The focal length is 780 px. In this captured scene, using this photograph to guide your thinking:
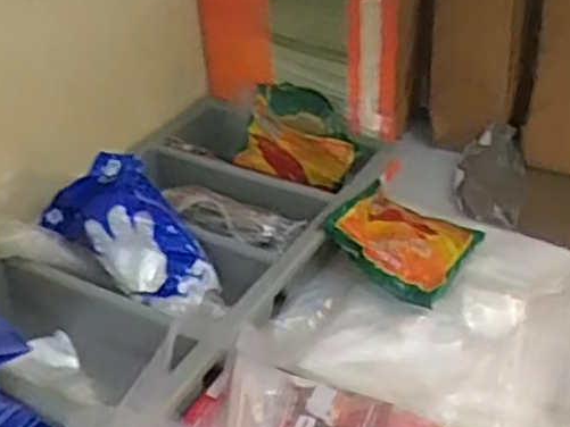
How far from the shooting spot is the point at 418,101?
108.6 centimetres

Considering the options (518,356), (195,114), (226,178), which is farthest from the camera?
(195,114)

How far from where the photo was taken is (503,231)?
0.864 m

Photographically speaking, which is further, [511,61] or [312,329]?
[511,61]

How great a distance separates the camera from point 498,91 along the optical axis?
0.971 metres

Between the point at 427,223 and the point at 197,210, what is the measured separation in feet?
0.816

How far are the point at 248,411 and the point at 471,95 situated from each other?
0.521m

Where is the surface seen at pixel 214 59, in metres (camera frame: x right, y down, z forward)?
(-0.093, -0.204, 1.033)

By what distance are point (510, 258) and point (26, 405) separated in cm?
49.9

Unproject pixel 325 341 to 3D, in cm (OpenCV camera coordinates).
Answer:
(3.8, 11.8, 73.2)

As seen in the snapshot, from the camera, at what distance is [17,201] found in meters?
0.795

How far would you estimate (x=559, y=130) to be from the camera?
3.331ft

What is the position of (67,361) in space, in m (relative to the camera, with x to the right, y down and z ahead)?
(-0.207, 0.141, 0.761)

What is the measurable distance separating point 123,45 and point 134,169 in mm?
403

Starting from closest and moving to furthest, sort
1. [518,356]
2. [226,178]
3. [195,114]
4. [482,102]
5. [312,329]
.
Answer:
[518,356], [312,329], [226,178], [482,102], [195,114]

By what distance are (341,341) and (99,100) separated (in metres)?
0.608

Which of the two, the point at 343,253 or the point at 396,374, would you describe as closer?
the point at 396,374

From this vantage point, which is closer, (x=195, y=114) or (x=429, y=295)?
(x=429, y=295)

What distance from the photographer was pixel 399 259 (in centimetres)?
77.8

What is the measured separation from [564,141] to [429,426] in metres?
0.550

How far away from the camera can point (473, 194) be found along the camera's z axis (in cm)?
100.2

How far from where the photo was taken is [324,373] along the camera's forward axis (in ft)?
2.301

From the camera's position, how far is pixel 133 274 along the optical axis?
0.759m
